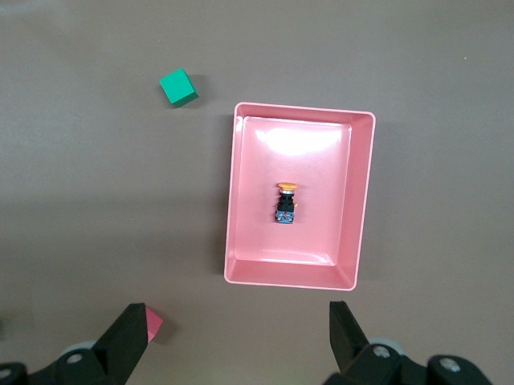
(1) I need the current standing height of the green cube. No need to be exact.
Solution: Its top is 5 cm up.
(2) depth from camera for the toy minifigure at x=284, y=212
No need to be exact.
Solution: 62 cm.
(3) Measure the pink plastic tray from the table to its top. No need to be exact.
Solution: I'd say 8 cm.
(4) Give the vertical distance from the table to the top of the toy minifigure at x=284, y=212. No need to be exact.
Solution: Its top is 3 cm up.
